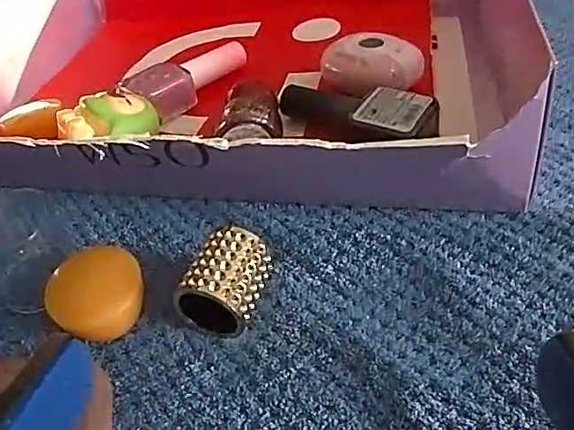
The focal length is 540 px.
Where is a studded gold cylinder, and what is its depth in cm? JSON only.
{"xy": [221, 288], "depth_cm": 16.3}
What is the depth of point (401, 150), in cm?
18.7
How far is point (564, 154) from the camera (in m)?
0.234
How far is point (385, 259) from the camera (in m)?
0.196
